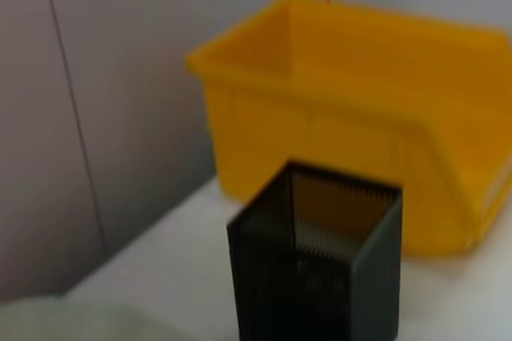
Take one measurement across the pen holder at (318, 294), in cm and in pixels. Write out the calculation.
Real span ~ 9.0 cm
Opposite edges: (235, 285), (398, 290)
Apparent span = sqrt((398 - 235)**2 + (290 - 285)**2) = 163 px
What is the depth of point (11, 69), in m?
0.491
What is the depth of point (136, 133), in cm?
61.5
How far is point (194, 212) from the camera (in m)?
0.551
